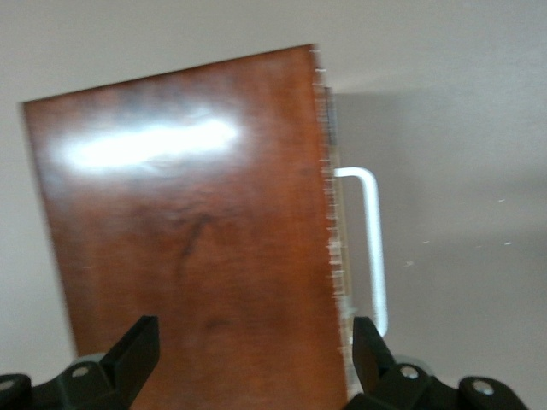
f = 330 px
To point right at the drawer @ (335, 248), I need to shift 54 millimeters right and 25 millimeters up.
To be level with the drawer @ (335, 248), the gripper must still advance 86 millimeters.
